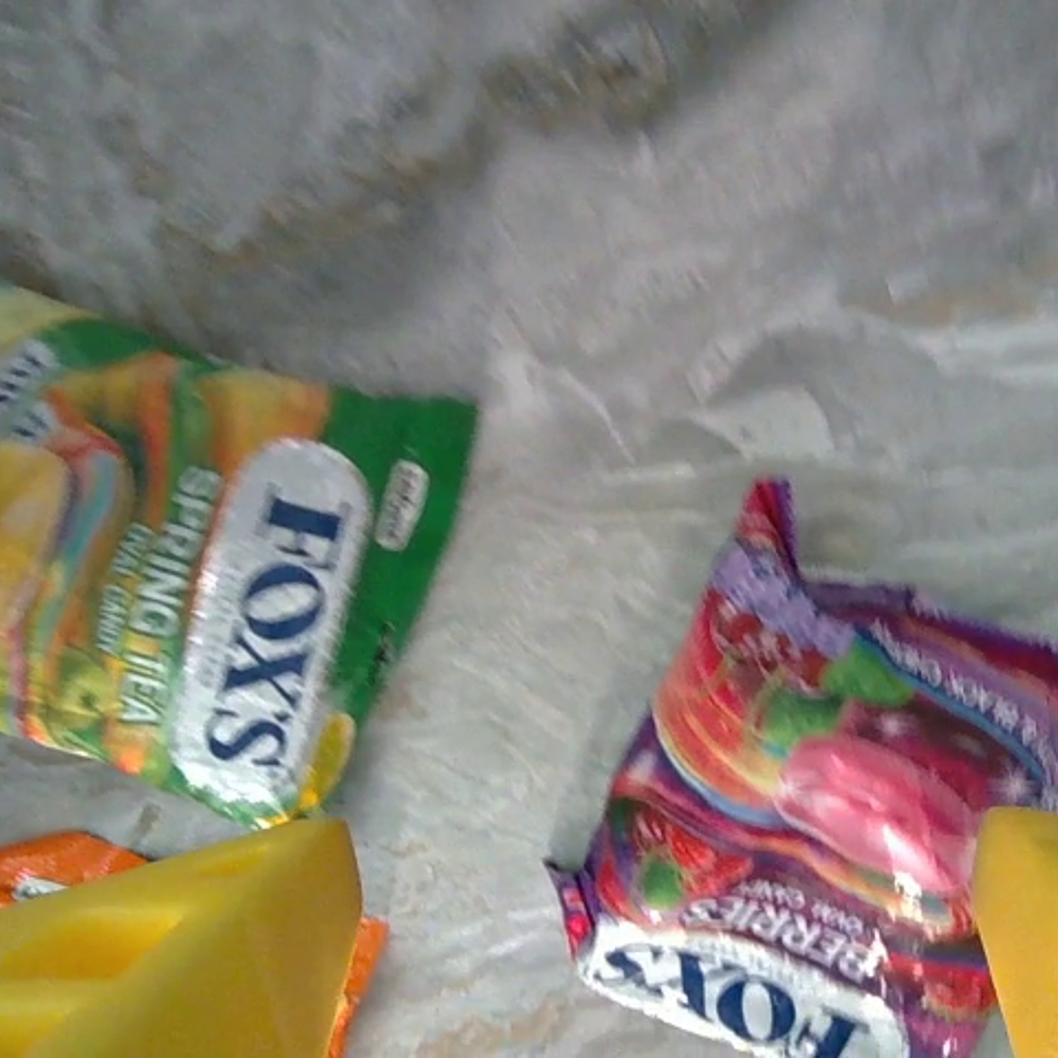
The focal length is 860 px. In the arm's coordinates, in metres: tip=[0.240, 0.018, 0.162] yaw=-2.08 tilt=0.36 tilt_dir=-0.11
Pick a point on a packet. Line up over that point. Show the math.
Packet: pixel (197, 552)
Spot straight below the gripper: (730, 629)
Offset right in the picture ≈ -0.132 m
Offset up in the picture ≈ 0.019 m
Picture right, in the arm's axes = (cos(yaw), sin(yaw)) = (cos(-2.08), sin(-2.08)) = (-0.487, -0.873)
Picture up, in the arm's axes = (-sin(yaw), cos(yaw)) = (0.873, -0.487)
Move = offset right · picture right + offset up · picture up = -0.132 · (-0.487, -0.873) + 0.019 · (0.873, -0.487) = (0.081, 0.106) m
New position = tip + move = (0.240, 0.018) + (0.081, 0.106) = (0.321, 0.124) m
Distance to move = √(0.081² + 0.106²) = 0.133 m
Already lined up (within 0.02 m)? 0.133 ≥ 0.02, so no
